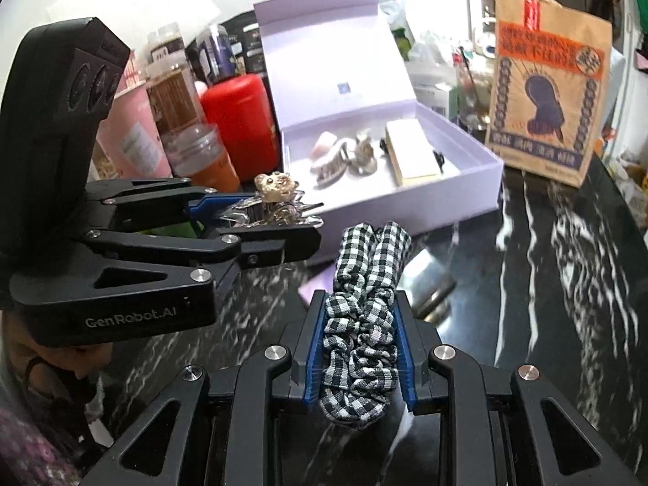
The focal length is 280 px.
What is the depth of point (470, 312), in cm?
21.0
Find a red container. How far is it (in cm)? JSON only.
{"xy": [237, 104], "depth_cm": 33.3}
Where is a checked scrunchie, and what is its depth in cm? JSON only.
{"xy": [359, 346], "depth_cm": 9.2}
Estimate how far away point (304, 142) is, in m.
0.413
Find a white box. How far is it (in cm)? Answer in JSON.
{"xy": [338, 77], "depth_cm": 40.2}
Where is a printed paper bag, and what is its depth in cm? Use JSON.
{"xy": [552, 63], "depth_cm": 23.3}
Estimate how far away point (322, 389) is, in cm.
8.6
